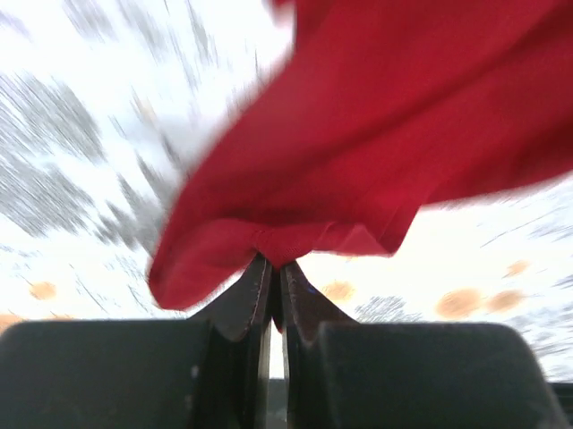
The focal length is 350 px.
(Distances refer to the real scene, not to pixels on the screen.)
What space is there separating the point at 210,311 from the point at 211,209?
5.92 inches

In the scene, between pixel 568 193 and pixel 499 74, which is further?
pixel 568 193

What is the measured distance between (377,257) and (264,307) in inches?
7.47

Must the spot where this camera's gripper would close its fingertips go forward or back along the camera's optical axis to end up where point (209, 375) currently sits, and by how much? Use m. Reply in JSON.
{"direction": "back", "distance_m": 0.107}

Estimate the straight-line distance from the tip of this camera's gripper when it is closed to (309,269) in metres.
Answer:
0.120

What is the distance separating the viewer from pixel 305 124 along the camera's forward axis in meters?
0.200

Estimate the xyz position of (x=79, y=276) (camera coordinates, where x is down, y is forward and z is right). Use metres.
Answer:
(0.043, 0.253, -0.145)

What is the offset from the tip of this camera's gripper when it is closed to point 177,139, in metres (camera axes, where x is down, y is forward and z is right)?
(-0.064, 0.055, -0.058)

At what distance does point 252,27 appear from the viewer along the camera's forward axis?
0.177m

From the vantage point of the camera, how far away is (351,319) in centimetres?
7.9

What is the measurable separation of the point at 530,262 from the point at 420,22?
0.219 m

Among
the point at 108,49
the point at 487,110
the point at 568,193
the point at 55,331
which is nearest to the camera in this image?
the point at 55,331

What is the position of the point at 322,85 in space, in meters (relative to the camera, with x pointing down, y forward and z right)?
(-0.071, 0.188, 0.023)

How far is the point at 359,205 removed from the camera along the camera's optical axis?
0.236 m

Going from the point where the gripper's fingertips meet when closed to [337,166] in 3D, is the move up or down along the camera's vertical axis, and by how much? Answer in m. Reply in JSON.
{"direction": "up", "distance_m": 0.050}

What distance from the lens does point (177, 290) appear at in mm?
250

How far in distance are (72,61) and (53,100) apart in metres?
0.025

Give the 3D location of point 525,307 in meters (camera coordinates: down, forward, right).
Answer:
(0.080, 0.311, 0.221)

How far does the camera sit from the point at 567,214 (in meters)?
0.258

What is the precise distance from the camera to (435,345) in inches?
1.28

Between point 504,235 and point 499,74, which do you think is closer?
point 499,74

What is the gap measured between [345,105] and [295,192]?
0.062 meters

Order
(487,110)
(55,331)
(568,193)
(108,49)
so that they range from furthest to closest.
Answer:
(568,193)
(487,110)
(108,49)
(55,331)

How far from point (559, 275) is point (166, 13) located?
34.9 cm

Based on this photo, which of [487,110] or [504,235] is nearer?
[487,110]

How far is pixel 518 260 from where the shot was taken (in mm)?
279

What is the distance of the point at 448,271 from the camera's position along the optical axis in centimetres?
27.9
